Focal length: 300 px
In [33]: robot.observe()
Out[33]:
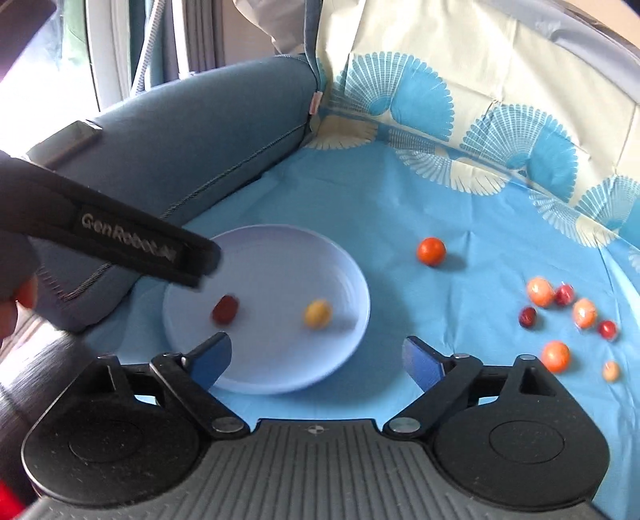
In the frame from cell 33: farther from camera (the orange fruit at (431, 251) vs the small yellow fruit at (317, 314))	The orange fruit
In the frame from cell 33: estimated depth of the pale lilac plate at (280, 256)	33.4cm
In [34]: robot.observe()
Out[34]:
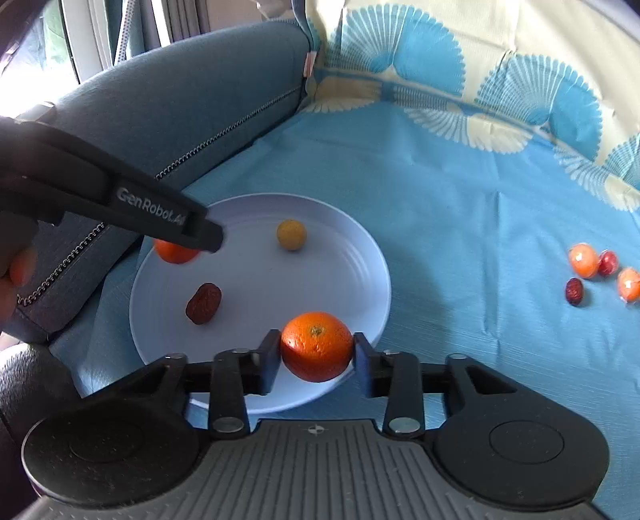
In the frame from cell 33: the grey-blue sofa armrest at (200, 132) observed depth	34.5cm
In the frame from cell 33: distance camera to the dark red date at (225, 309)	27.0cm
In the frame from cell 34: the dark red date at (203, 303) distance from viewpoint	20.8cm
